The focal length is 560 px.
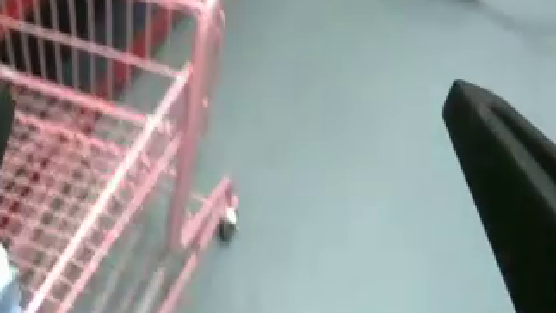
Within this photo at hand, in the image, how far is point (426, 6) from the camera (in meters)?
1.673

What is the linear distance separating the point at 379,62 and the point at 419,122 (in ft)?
0.636

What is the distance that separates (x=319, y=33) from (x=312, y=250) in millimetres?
604

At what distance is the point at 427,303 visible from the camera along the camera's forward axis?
1311 mm

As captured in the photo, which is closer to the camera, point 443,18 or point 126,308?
point 126,308

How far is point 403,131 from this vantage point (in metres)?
1.483

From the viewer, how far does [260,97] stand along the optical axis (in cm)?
144.3

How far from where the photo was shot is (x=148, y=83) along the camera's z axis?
1.437m

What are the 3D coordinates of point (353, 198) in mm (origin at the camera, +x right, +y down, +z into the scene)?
(172, 97, 1380)

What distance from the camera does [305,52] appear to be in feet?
5.014

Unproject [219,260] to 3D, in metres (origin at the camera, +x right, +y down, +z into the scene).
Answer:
(-0.131, 0.228, 1.253)

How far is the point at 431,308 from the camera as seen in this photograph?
1.306m

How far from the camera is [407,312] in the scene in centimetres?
129.1

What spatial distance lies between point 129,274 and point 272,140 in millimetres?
470

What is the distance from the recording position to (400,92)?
153.2 cm

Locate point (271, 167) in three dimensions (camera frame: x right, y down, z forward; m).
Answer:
(-0.020, 0.025, 1.369)

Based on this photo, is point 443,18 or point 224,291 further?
point 443,18

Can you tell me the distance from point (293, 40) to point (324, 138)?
299 millimetres

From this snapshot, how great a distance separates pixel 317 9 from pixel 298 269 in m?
0.734

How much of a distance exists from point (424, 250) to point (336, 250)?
20.3cm
